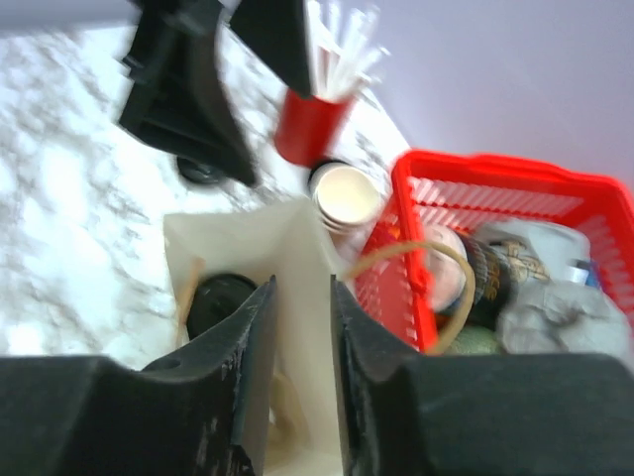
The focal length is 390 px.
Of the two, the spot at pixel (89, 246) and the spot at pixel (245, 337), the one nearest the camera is the spot at pixel (245, 337).
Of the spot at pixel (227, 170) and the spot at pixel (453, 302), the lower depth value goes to the spot at pixel (227, 170).
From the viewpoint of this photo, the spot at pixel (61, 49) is sixty-three centimetres away.
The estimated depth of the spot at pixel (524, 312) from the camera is forty-one centimetres.
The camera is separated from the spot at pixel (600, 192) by forty-nine centimetres.
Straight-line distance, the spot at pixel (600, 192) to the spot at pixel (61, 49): eighty-three centimetres.
